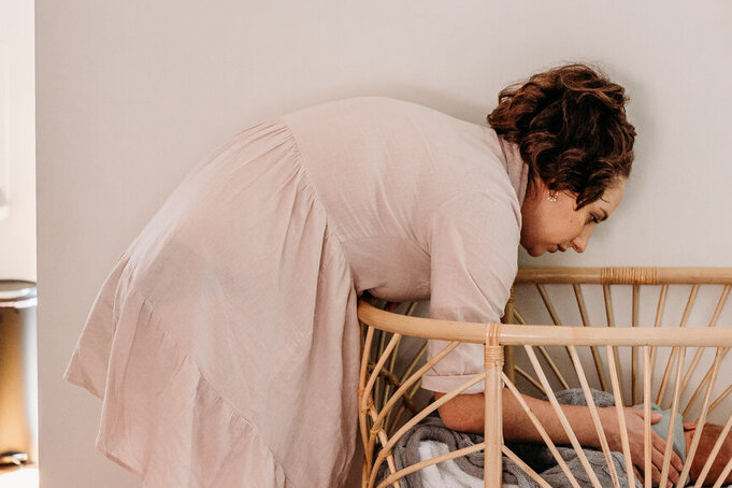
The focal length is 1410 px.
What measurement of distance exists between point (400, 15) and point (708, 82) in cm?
50

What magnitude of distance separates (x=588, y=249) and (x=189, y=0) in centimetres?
75

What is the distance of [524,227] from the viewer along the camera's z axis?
203 cm

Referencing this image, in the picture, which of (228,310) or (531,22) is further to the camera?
(531,22)

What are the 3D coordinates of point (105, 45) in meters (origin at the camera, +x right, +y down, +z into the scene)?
(-0.41, -0.31, 2.25)

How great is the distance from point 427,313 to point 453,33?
447 millimetres

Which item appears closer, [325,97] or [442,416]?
[442,416]

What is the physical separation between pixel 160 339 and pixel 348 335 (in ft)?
0.85

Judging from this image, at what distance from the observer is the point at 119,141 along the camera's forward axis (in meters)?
2.26

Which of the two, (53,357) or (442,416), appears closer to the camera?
(442,416)

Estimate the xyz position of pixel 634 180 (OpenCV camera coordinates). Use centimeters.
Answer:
(43, -10, 227)

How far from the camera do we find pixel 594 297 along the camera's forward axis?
228 cm

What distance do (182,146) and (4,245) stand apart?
2.77 metres

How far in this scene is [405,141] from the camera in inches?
74.8

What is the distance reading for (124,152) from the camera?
225 cm

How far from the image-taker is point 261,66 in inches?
88.7

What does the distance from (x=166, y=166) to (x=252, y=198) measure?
383mm

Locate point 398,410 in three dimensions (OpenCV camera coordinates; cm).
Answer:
(5, 25, 215)

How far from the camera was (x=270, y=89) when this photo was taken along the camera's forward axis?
2253mm

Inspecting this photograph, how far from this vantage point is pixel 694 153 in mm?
2272

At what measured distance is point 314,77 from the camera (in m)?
2.25
